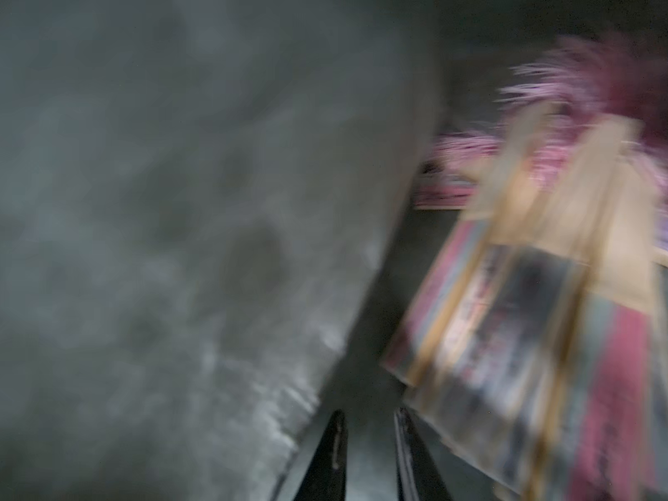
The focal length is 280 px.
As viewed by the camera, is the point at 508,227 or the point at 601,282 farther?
the point at 508,227

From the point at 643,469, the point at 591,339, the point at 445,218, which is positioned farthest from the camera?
the point at 445,218

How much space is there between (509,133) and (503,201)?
0.058 meters

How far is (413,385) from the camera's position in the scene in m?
0.156

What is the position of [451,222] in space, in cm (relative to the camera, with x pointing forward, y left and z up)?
(22.1, -9.6, 2.1)

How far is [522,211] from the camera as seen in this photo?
0.185m

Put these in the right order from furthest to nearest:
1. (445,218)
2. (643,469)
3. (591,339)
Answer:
(445,218), (591,339), (643,469)

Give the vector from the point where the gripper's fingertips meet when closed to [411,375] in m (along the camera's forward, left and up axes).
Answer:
(0.066, -0.036, -0.015)

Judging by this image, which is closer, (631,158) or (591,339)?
(591,339)

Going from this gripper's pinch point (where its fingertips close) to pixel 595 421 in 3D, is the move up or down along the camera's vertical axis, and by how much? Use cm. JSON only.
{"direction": "down", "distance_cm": 2.4}

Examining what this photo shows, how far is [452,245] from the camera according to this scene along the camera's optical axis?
0.190m

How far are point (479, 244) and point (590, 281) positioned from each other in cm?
6.4

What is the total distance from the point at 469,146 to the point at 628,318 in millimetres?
161

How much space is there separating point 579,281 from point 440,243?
90 mm

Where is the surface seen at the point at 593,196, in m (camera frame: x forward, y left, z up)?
(0.169, -0.171, 0.033)

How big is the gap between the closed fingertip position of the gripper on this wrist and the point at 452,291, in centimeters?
11.0

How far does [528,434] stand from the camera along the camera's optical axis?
12.7cm

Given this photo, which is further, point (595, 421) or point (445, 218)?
point (445, 218)

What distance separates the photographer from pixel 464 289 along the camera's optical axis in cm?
17.4

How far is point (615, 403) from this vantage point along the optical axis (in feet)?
0.402

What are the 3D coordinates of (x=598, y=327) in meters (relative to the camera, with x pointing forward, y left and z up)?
(0.139, -0.146, -0.039)

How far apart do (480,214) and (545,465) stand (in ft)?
0.457

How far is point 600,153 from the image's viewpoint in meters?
0.179

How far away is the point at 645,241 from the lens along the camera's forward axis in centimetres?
15.3

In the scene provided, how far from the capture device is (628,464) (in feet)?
0.365

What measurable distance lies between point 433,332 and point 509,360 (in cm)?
4.3
